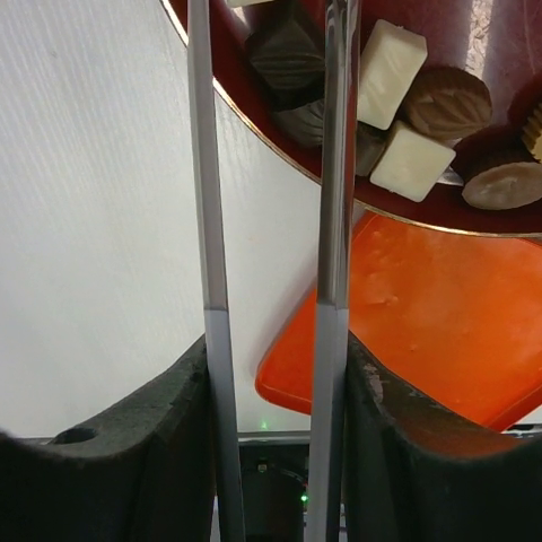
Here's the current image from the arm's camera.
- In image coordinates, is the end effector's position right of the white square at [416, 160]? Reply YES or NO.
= NO.
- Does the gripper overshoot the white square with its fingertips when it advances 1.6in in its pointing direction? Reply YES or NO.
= NO.
